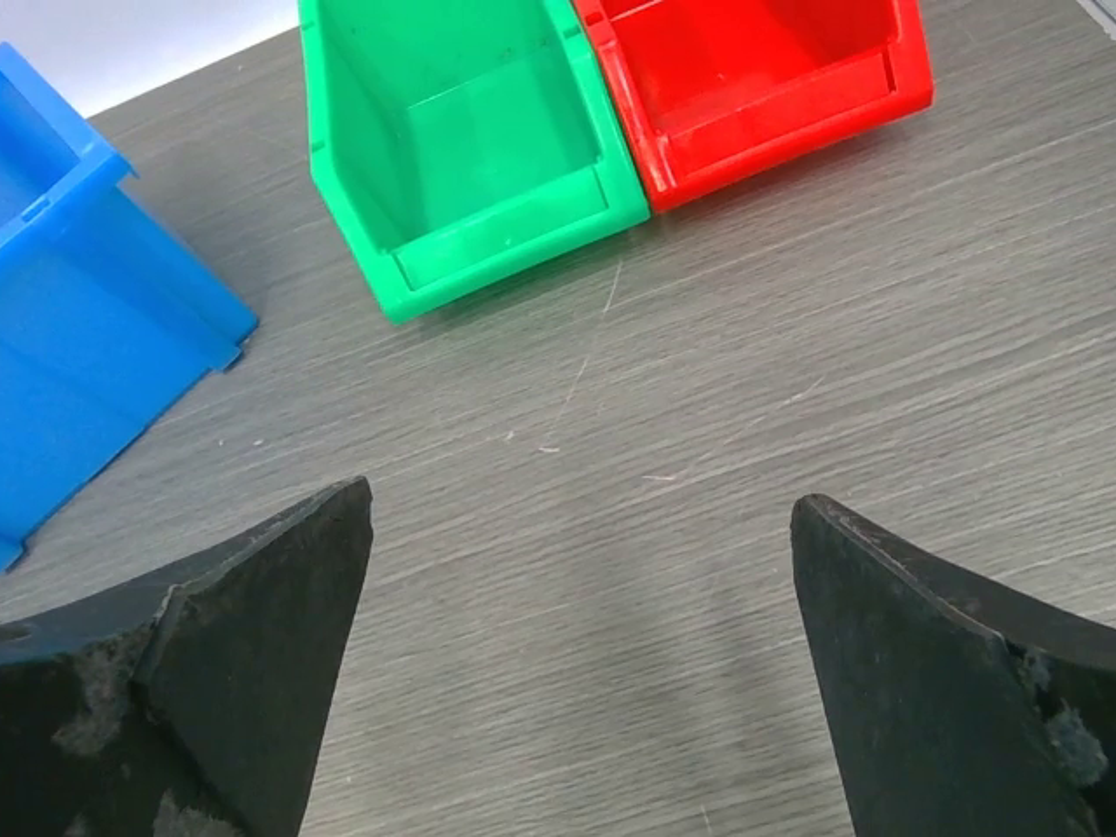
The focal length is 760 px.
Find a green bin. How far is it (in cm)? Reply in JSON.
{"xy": [471, 164], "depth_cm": 39.0}
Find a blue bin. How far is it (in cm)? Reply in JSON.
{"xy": [40, 314], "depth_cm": 30.2}
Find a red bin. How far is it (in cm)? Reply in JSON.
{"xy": [743, 61], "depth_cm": 37.4}
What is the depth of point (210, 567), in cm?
10.0
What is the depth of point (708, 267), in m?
0.322
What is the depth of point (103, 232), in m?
0.301
